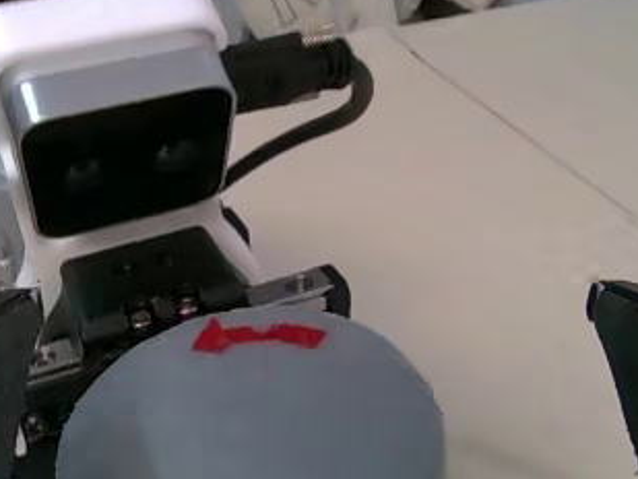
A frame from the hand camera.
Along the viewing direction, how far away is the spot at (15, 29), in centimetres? 14.3
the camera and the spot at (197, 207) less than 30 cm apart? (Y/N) Y
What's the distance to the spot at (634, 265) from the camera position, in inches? 17.4
